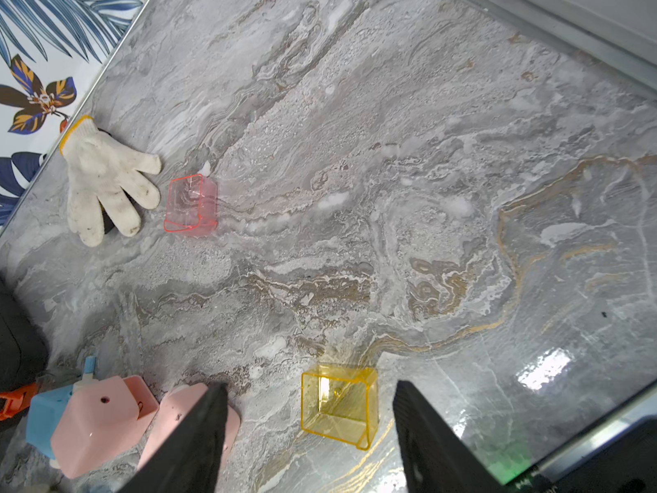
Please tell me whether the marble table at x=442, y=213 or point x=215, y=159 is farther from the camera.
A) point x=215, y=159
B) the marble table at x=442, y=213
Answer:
A) point x=215, y=159
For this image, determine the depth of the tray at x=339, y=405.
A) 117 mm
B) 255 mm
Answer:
B) 255 mm
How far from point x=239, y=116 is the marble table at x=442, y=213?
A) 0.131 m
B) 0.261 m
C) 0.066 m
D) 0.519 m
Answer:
B) 0.261 m
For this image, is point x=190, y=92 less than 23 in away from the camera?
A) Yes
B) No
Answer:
A) Yes
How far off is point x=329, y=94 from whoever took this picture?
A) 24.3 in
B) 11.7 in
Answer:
B) 11.7 in
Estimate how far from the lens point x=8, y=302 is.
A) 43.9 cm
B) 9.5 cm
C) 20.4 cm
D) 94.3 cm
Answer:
A) 43.9 cm
